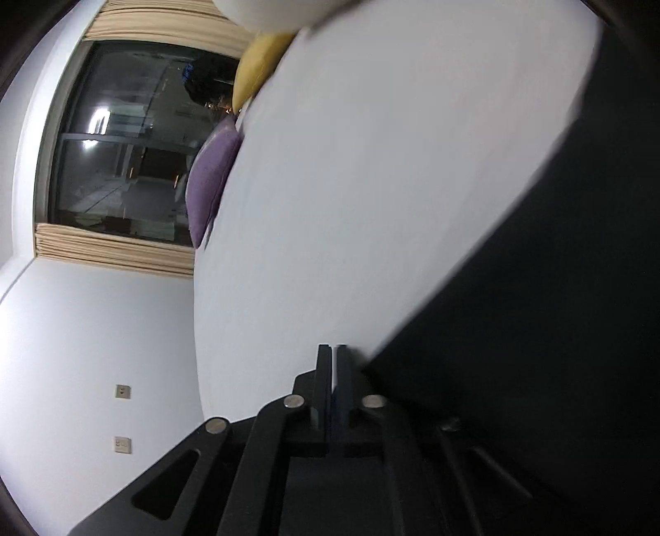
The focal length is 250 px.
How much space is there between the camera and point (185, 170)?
7.853ft

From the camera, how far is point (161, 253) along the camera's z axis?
1642 mm

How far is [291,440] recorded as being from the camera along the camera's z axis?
0.07 m

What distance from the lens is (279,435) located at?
0.07m

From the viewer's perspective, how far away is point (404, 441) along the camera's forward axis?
6.4 centimetres

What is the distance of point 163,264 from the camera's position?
168.0 cm

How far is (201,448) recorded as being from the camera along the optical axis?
0.06 m

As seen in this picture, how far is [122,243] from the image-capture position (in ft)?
4.67
